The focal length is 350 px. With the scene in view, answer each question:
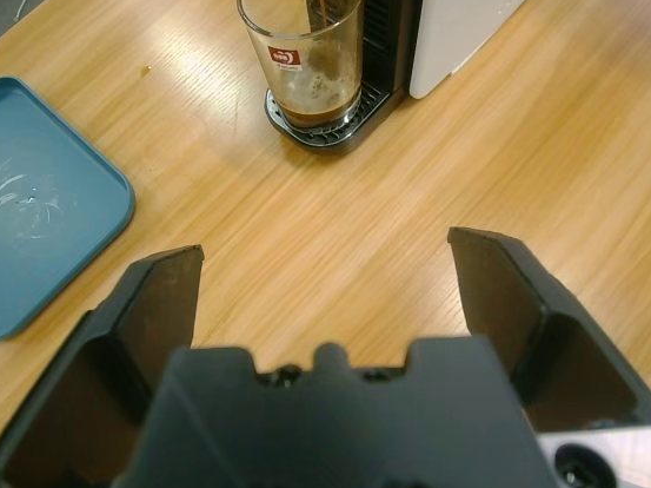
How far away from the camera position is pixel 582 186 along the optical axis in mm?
261

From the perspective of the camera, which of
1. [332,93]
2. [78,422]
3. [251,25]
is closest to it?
[78,422]

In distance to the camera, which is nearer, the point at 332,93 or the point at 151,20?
the point at 332,93

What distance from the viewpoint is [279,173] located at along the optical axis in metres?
0.289

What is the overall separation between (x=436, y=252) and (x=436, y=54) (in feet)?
0.463

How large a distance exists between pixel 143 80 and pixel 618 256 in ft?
1.367

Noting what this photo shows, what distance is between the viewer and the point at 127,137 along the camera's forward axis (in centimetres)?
31.6

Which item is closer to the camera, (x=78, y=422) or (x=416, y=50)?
(x=78, y=422)

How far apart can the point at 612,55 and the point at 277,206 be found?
30.5cm

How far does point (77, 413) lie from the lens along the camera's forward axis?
64mm

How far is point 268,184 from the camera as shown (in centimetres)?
28.6

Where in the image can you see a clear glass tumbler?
[304,40]

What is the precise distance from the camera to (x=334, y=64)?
0.214 meters

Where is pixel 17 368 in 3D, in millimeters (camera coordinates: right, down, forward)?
(-232, 93, 250)

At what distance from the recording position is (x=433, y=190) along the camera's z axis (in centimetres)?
27.1

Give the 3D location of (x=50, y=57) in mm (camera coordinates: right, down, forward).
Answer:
(-280, -190, 362)

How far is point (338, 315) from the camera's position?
0.244m

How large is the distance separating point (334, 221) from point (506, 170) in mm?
135
